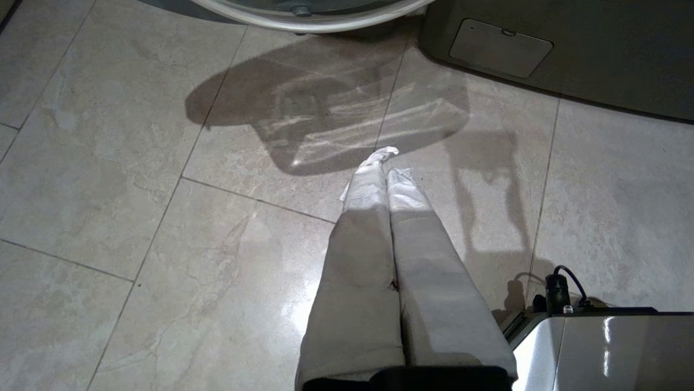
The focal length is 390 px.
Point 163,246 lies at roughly 0.703 meters from the camera.
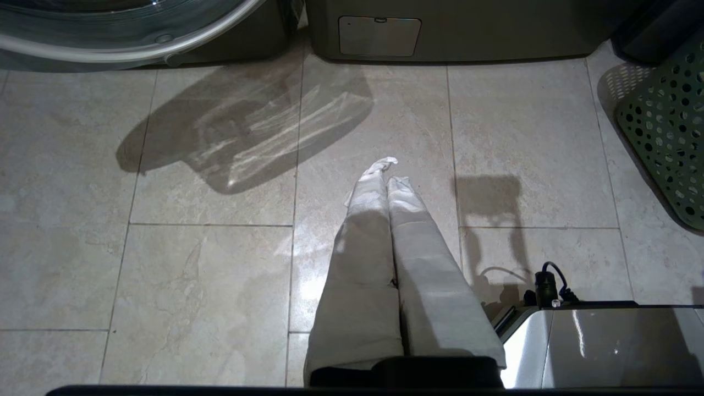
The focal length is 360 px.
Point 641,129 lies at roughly 0.721 meters from the camera.
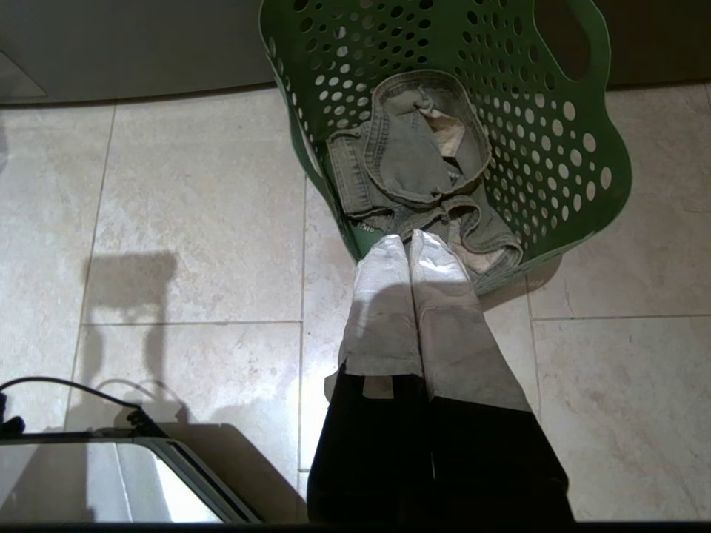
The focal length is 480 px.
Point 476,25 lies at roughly 0.578 meters from the camera.
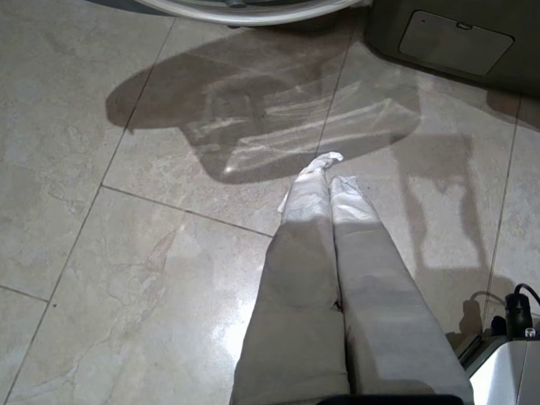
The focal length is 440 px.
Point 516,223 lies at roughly 0.722 meters from the camera.
